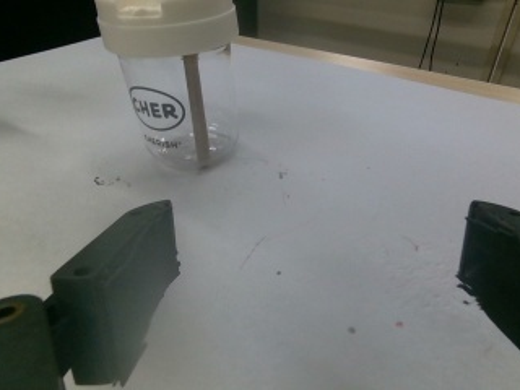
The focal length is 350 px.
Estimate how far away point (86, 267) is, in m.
0.07
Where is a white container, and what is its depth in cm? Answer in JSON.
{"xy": [169, 36], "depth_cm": 18.9}
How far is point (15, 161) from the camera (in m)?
0.27
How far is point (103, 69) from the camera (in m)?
0.44
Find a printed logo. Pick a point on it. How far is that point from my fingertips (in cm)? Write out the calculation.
Where the fingertips would meet: at (315, 215), depth ~ 11.2 cm
Printed logo: at (160, 109), depth ~ 22.0 cm
Forward = object depth - fingertip depth = 22.0 - 11.2 = 10.8 cm
Right of the fingertips ~ -8.8 cm
Down from the fingertips ~ -6.0 cm
Distance = sqrt(forward**2 + right**2 + down**2) = sqrt(10.8**2 + (-8.8)**2 + (-6.0)**2) = 15.2 cm
